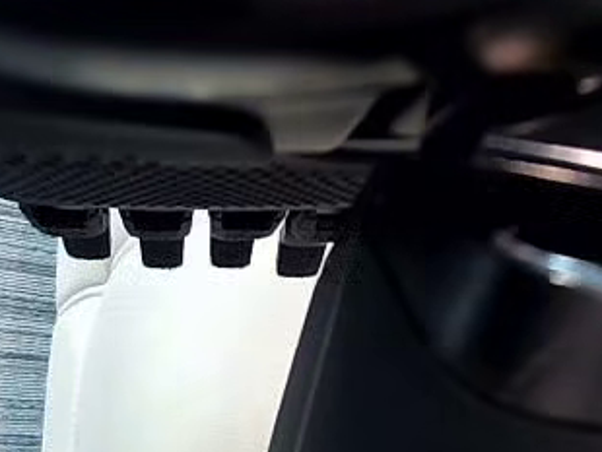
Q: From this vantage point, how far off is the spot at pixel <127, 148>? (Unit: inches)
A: About 2 inches from the camera.
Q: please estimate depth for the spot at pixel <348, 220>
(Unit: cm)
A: Its depth is about 7 centimeters.
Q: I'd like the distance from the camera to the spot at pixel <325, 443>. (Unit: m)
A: The spot at pixel <325, 443> sits about 0.06 meters away.
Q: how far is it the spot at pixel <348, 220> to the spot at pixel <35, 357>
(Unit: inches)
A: Looks like 22 inches.
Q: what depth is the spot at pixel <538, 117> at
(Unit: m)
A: 0.06 meters.
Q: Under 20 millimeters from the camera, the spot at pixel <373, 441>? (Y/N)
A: N
